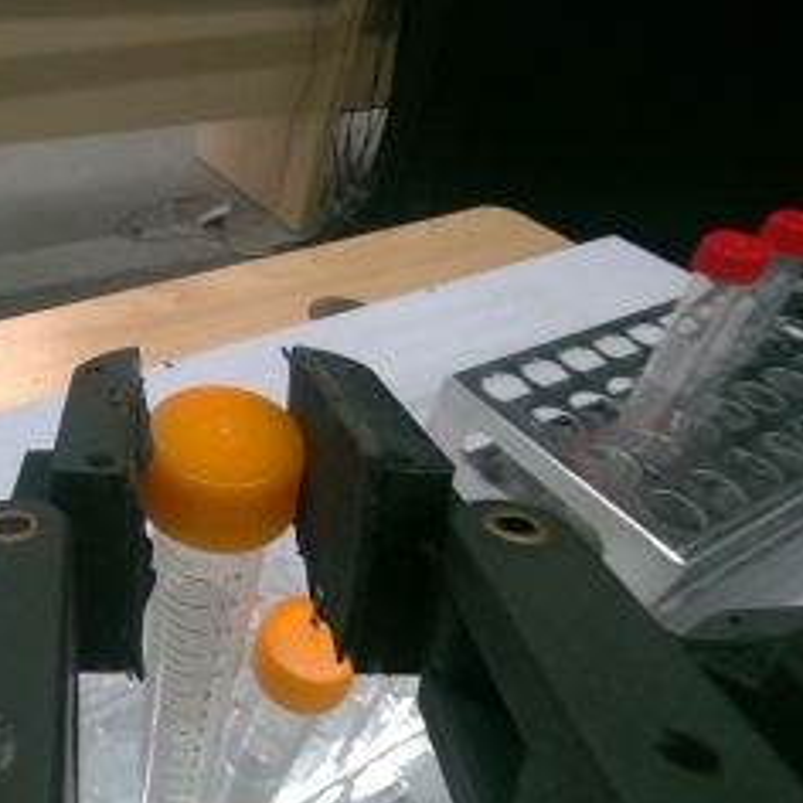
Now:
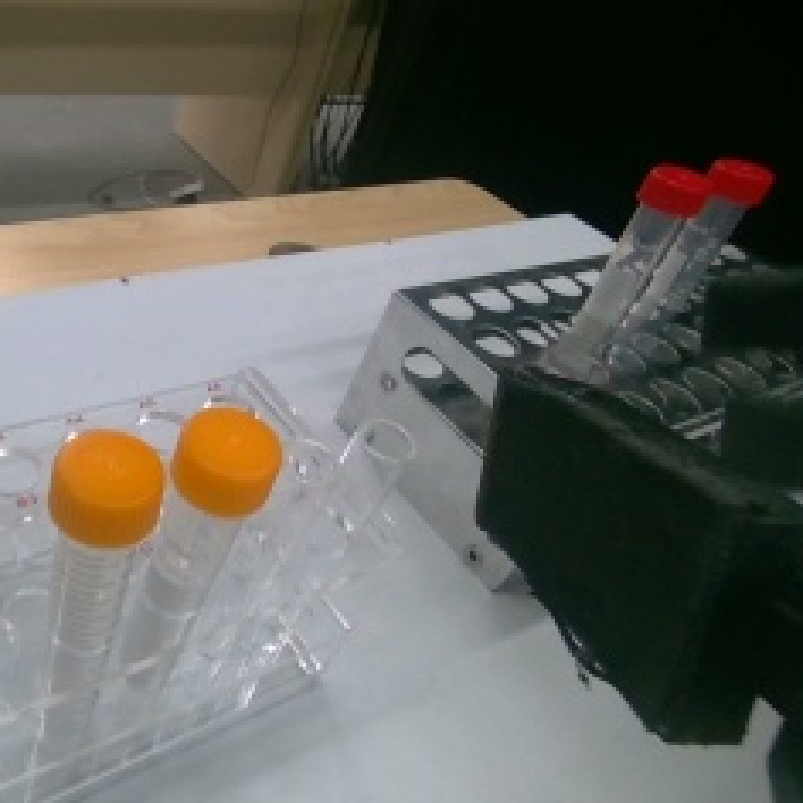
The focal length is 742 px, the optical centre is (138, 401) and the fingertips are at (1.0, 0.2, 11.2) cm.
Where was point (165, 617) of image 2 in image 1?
[251, 785]
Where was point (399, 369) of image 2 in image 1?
[458, 452]
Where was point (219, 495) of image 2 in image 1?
[294, 691]
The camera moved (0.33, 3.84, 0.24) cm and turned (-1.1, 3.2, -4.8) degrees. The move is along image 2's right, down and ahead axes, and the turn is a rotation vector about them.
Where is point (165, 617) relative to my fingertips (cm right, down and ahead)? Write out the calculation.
Same point in image 1: (251, 785)
Lens distortion: small
Corrected for the turn = (251, 785) rotated by (1.1, -3.2, 4.8) degrees = (177, 771)
Disparity in y = 771 - 617 = 154 px
Pixels from centre = 771 - 401 = 370 px
Depth = (focal length · move down - pixels from centre · move ahead) / disparity = (742 · 3.84 - 370 · 0.24) / 154 = (2849.28 - 88.8) / 154 = 2760.48 / 154 = 17.9 cm
Right of the camera = (x - centre x) · depth / focal length = (165 - 138) · 17.9 / 742 = 0.7 cm
Down from the camera = (y - centre y) · depth / focal length = (617 - 401) · 17.9 / 742 = 5.2 cm
From the fingertips = (right, down, depth) - fingertips = (0.7, 5.2, 17.9) - (1.0, 0.2, 11.2) = (-0.3, 5.0, 6.7) cm
Between the fingers? no
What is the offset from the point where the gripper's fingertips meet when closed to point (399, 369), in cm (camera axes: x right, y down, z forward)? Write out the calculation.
Same point in image 1: (458, 452)
Lens distortion: small
Corrected for the turn = (458, 452) rotated by (1.1, -3.2, 4.8) degrees = (405, 461)
Disparity in y = 461 - 369 = 92 px
Pixels from centre = 461 - 401 = 60 px
Depth = (focal length · move down - pixels from centre · move ahead) / disparity = (742 · 3.84 - 60 · 0.24) / 92 = (2849.28 - 14.4) / 92 = 2834.88 / 92 = 30.8 cm
Right of the camera = (x - centre x) · depth / focal length = (399 - 138) · 30.8 / 742 = 10.8 cm
Down from the camera = (y - centre y) · depth / focal length = (369 - 401) · 30.8 / 742 = -1.3 cm
From the fingertips = (right, down, depth) - fingertips = (10.8, -1.3, 30.8) - (1.0, 0.2, 11.2) = (9.8, -1.5, 19.6) cm
Between the fingers? no
